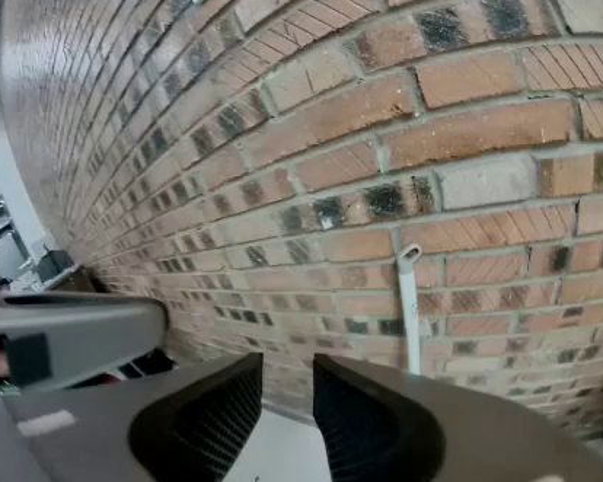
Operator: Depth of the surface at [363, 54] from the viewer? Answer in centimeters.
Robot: 20.2 centimeters.
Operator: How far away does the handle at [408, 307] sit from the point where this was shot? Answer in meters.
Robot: Depth: 0.329 meters.
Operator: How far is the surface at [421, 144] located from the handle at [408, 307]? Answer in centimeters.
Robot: Looks like 24.5 centimeters.
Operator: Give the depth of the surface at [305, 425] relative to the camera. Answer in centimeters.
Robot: Its depth is about 82.4 centimeters.
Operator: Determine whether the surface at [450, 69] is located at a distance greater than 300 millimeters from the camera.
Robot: no
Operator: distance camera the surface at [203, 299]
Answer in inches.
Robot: It's about 24.5 inches away.
